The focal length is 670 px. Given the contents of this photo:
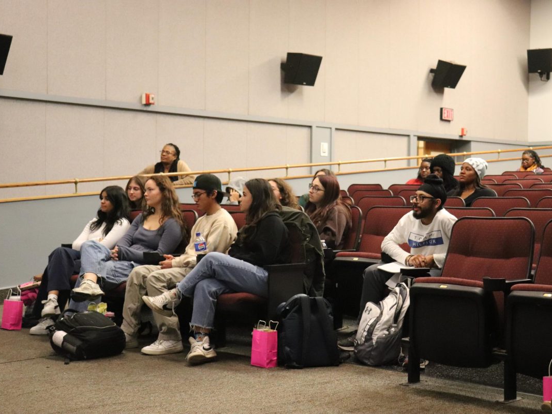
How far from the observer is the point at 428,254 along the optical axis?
374 centimetres

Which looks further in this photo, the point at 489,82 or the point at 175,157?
the point at 489,82

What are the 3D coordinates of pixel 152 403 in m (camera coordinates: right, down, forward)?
(-0.51, 0.82, 2.81)

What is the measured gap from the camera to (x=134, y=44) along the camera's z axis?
8.54 metres

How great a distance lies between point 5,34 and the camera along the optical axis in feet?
23.4

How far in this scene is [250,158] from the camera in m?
9.90

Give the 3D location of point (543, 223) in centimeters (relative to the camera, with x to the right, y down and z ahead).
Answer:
(152, 9, 379)

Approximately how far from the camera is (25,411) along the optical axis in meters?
2.74

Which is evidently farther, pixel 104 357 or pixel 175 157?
pixel 175 157

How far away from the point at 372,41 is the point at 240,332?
27.4ft

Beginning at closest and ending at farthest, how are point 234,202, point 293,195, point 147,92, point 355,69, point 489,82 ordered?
1. point 293,195
2. point 234,202
3. point 147,92
4. point 355,69
5. point 489,82

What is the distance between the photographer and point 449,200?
496 cm

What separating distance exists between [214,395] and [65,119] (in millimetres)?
5733

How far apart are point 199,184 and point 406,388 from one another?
182 centimetres

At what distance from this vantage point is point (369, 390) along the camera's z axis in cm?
298

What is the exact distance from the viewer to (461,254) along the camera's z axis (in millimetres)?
3330

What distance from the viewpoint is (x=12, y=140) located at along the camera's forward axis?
24.4 feet

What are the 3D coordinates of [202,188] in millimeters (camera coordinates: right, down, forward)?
(-453, -113, 4150)

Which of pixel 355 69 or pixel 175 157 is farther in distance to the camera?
pixel 355 69

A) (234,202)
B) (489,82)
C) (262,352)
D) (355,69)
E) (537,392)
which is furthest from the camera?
(489,82)

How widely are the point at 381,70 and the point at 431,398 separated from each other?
31.9 feet

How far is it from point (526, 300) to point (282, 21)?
8357 millimetres

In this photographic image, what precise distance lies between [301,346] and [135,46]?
6.08 m
